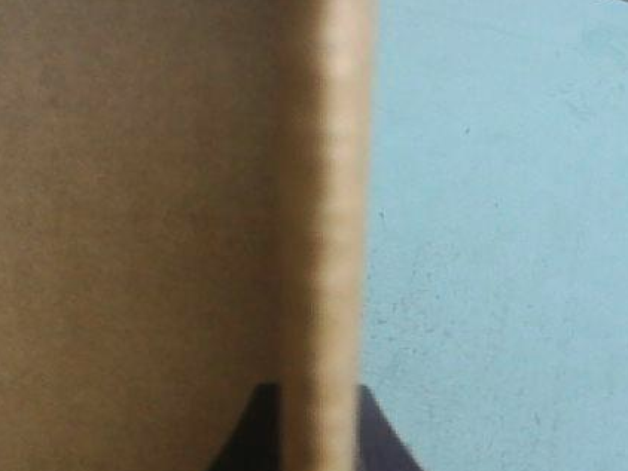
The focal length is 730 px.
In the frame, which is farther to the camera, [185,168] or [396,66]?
[396,66]

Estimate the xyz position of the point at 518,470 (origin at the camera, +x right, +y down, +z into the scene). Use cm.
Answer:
(11.6, 13.4, 42.0)

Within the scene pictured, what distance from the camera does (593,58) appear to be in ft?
1.71

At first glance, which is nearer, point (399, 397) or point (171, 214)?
point (171, 214)

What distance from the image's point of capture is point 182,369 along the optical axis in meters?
0.16

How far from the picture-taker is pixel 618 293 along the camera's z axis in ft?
1.52

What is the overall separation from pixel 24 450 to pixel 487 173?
0.38 metres

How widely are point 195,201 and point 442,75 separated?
0.39 meters

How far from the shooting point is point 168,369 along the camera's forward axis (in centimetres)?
15.6

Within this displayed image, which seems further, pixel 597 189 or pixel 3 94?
pixel 597 189

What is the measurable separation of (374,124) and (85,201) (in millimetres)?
354

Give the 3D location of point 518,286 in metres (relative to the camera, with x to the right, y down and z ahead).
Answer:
(0.127, 0.031, 0.459)

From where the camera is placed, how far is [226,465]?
9.1 cm

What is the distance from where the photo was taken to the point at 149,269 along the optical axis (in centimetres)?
15.3

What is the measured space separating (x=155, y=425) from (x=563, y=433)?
13.15 inches

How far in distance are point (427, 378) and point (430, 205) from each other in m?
0.11

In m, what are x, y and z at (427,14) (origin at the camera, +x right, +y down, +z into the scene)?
(0.080, -0.156, 0.521)

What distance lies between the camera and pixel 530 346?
1.464 feet

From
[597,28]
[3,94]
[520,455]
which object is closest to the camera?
[3,94]

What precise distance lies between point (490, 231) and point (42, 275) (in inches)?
14.14

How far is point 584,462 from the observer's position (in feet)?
1.40

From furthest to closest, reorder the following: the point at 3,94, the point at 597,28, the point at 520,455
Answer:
1. the point at 597,28
2. the point at 520,455
3. the point at 3,94

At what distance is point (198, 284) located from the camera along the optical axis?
15.3cm
